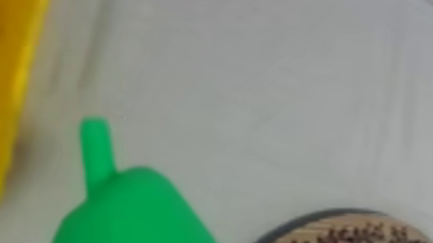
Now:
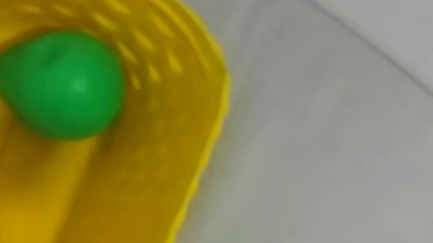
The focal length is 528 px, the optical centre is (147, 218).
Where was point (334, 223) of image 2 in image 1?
[238, 83]
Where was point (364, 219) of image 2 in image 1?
[269, 77]
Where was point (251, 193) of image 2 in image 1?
[149, 66]
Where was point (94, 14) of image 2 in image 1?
out of view
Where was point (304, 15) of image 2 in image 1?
out of view
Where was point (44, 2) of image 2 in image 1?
out of view
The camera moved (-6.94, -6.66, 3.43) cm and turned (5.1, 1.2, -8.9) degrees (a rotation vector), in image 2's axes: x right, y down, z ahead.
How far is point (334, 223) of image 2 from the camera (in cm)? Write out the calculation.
Match in image 1: (238, 83)
Lens distortion: too large to triangulate
Depth by eye ~ 40.6 cm
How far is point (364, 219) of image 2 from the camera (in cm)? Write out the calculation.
Match in image 1: (269, 77)
Lens distortion: too large to triangulate
Depth by eye ~ 41.2 cm
